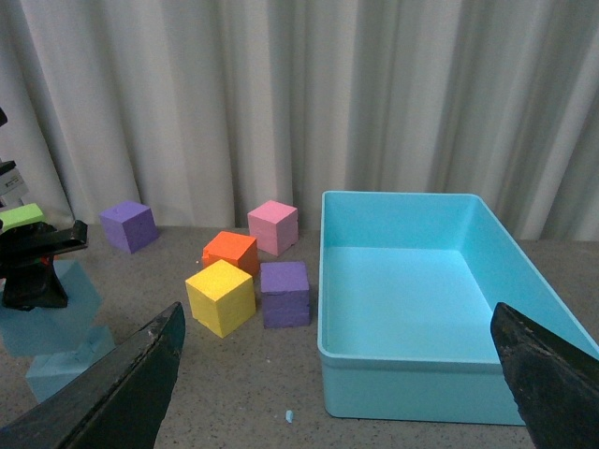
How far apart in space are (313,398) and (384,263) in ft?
0.878

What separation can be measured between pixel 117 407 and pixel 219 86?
608 mm

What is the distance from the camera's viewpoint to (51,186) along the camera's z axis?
0.680 m

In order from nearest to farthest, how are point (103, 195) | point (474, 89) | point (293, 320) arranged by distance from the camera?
1. point (293, 320)
2. point (474, 89)
3. point (103, 195)

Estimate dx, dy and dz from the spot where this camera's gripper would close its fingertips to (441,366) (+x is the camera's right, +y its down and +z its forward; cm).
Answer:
(10.9, 9.1, 20.7)

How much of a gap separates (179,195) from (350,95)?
35.4 cm

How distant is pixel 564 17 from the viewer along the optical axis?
1.751 ft

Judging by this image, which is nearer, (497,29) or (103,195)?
(497,29)

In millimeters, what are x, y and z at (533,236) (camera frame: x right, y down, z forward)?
(429, 13, 678)

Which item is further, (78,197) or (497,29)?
(78,197)

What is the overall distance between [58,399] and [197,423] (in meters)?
0.346

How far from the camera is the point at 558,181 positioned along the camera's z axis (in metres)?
0.618

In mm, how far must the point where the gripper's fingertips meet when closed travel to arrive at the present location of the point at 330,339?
373

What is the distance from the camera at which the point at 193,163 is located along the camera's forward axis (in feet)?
2.115

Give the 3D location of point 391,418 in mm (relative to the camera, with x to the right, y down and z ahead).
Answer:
(89, 185, 362)

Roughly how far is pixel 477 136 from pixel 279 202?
0.364m

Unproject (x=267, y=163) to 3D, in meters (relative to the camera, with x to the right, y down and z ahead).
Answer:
(-0.057, -0.114, 0.643)

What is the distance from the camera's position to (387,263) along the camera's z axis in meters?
0.593

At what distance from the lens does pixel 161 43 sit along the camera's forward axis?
0.549 metres

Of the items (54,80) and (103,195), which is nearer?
(54,80)

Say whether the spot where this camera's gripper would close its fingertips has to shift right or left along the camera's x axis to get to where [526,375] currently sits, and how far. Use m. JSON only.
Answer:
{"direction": "right", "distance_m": 0.045}

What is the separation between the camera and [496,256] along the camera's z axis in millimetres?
496

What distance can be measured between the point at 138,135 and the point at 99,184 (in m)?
0.114

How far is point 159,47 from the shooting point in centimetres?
55.4

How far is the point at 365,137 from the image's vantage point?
651 millimetres

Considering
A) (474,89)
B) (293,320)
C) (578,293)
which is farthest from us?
(474,89)

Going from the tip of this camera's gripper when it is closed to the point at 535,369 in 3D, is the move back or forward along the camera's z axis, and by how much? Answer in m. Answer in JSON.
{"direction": "back", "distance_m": 0.018}
